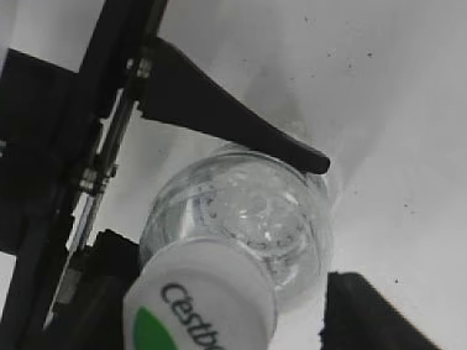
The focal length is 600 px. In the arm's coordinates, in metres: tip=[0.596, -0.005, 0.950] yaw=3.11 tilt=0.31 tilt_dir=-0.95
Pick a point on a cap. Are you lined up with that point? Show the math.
Cap: at (199, 340)
Going straight down, the gripper lands at: (224, 321)
Gap right in the picture ~ -0.004 m
Gap up in the picture ~ -0.001 m
Picture right, in the arm's axes = (cos(yaw), sin(yaw)) = (cos(3.11), sin(3.11)) = (-1.000, 0.032)
Picture up, in the arm's axes = (-sin(yaw), cos(yaw)) = (-0.032, -1.000)
Move = gap right * picture right + gap up * picture up = -0.004 * (-1.000, 0.032) + (-0.001) * (-0.032, -1.000) = (0.004, 0.001) m
Goal = tip + move = (0.596, -0.005) + (0.004, 0.001) = (0.600, -0.004) m
Distance to move = sqrt(0.004**2 + 0.001**2) = 0.004 m
Lined up (within 0.02 m)? 0.004 < 0.02, so yes
